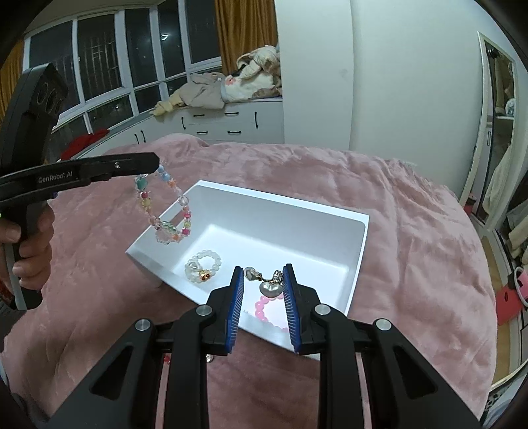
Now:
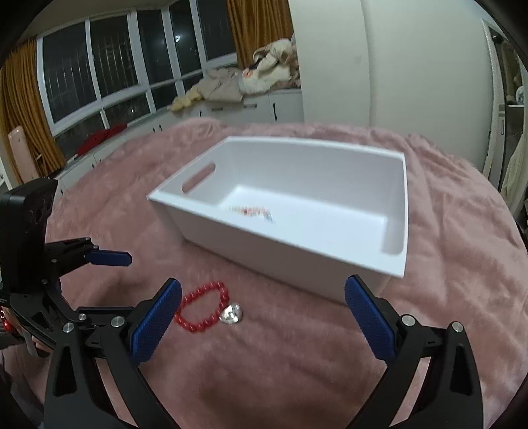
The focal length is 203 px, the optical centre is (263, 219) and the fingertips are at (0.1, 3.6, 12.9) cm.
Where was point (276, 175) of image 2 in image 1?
[244, 222]
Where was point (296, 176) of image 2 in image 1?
[263, 225]
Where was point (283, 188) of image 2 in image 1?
[252, 233]
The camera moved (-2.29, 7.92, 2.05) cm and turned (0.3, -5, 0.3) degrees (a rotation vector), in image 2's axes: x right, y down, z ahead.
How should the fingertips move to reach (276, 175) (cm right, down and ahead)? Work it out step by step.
In image 1: (244, 222)
Lens distortion: small
With the camera's turn undone = (244, 222) rotated by (-0.3, 5, -0.3) degrees = (262, 223)
Shift in y = 223 - 175 = 48 px
Pixels from centre = 223 - 219 = 4 px
Depth = (focal length * move down - pixels from centre * move ahead) / shift = (203 * 7.92 - 4 * 2.05) / 48 = (1607.76 - 8.2) / 48 = 1599.56 / 48 = 33.3 cm
Right of the camera = (x - centre x) * depth / focal length = (276 - 263) * 33.3 / 203 = 2.1 cm
Down from the camera = (y - centre y) * depth / focal length = (175 - 219) * 33.3 / 203 = -7.2 cm
From the fingertips = (right, down, depth) - fingertips = (2.1, -7.2, 33.3) - (0.1, 3.6, 12.9) = (2.0, -10.8, 20.4) cm
Is that point where the fingertips would close? no
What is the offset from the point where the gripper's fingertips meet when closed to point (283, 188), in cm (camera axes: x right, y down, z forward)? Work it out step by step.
In image 1: (252, 233)
Lens distortion: small
With the camera's turn undone = (252, 233) rotated by (-0.3, 5, -0.3) degrees = (270, 234)
Shift in y = 234 - 188 = 46 px
Pixels from centre = 234 - 219 = 15 px
Depth = (focal length * move down - pixels from centre * move ahead) / shift = (203 * 7.92 - 15 * 2.05) / 46 = (1607.76 - 30.75) / 46 = 1577.01 / 46 = 34.3 cm
Right of the camera = (x - centre x) * depth / focal length = (283 - 263) * 34.3 / 203 = 3.4 cm
Down from the camera = (y - centre y) * depth / focal length = (188 - 219) * 34.3 / 203 = -5.2 cm
From the fingertips = (right, down, depth) - fingertips = (3.4, -5.2, 34.3) - (0.1, 3.6, 12.9) = (3.3, -8.8, 21.4) cm
Is that point where the fingertips would close? no
